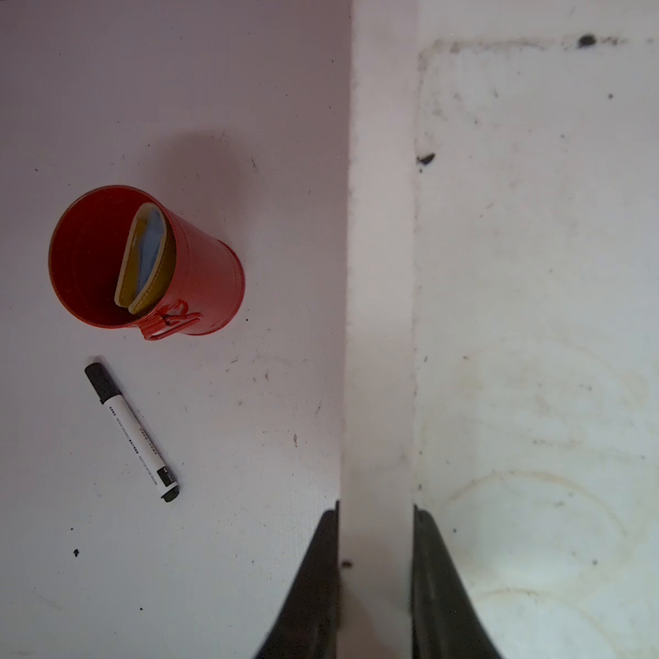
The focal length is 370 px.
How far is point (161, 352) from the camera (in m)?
0.364
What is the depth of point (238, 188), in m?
0.369
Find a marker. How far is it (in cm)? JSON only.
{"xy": [111, 399], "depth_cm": 35.7}
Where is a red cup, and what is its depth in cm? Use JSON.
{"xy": [199, 305], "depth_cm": 29.3}
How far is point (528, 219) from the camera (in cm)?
10.6
